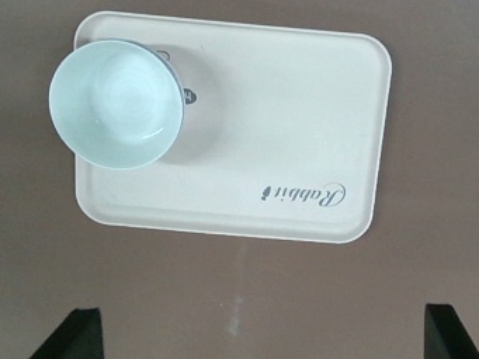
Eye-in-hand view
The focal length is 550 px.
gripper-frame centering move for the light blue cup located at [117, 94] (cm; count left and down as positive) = [16.6, -4.7]
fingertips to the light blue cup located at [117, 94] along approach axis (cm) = 36.2
